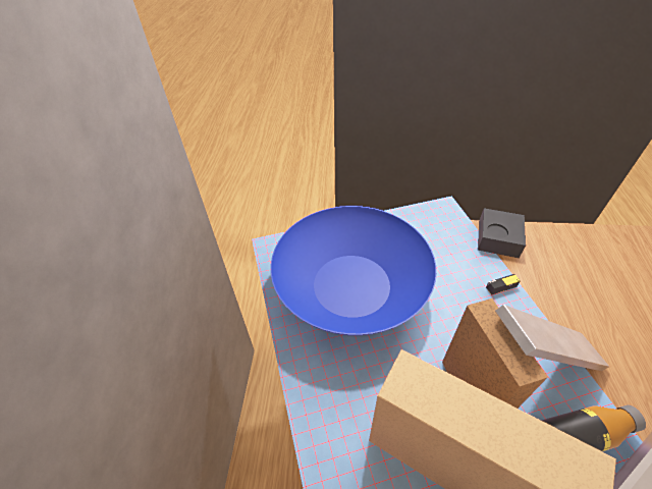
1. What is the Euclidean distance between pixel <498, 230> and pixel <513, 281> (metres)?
0.107 meters
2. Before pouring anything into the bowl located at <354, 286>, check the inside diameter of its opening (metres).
0.255 meters
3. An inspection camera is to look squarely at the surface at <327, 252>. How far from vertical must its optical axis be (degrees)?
35°
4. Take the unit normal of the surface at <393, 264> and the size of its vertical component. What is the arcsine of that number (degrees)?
54°
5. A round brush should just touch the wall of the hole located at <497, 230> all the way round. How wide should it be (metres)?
0.036 meters
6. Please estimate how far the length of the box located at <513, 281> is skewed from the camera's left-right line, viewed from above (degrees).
18°
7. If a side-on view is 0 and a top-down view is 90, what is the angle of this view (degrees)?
48°
